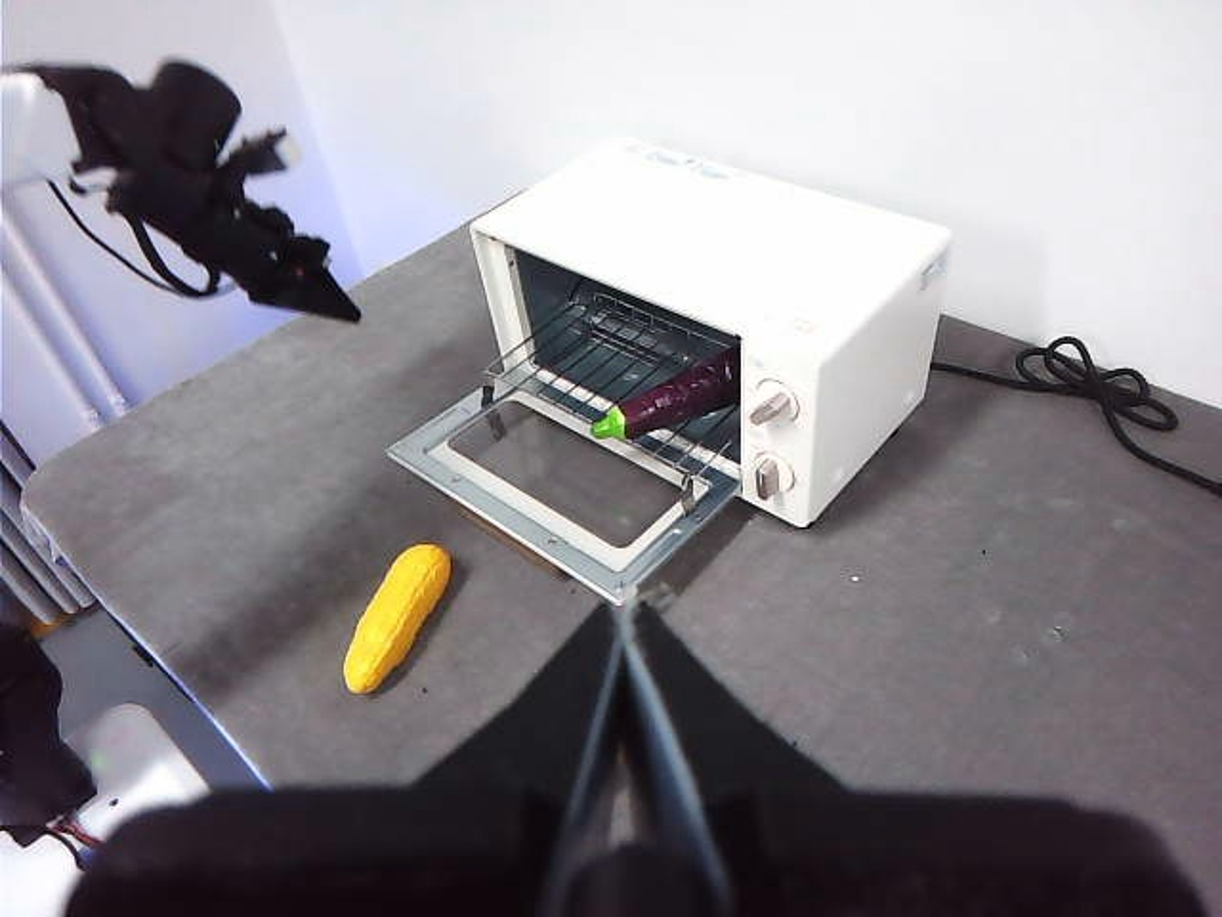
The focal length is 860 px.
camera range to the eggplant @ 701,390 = 28.0 in
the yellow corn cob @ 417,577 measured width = 1.6 in
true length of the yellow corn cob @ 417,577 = 5.2 in
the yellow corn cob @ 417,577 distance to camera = 27.3 in
